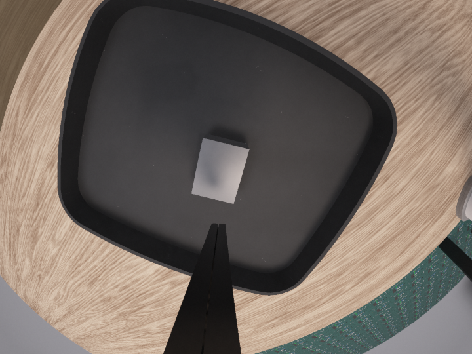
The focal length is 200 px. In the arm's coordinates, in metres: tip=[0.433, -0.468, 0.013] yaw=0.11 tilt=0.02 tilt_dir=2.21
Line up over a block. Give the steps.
Block: pixel (219, 168)
Where the gripper would land: (223, 190)
Gap right in the picture ~ -0.002 m
Gap up in the picture ~ 0.030 m
Picture right, in the arm's axes = (cos(yaw), sin(yaw)) = (cos(0.11), sin(0.11)) = (0.994, 0.110)
Picture up, in the arm's axes = (-sin(yaw), cos(yaw)) = (-0.110, 0.994)
Move = gap right * picture right + gap up * picture up = -0.002 * (0.994, 0.110) + 0.030 * (-0.110, 0.994) = (-0.005, 0.030) m
Goal = tip + move = (0.433, -0.468) + (-0.005, 0.030) = (0.428, -0.438) m
Length of the move = sqrt((-0.005)**2 + 0.030**2) = 0.030 m
Lined up before moving (within 0.02 m)? 0.030 >= 0.02, so no
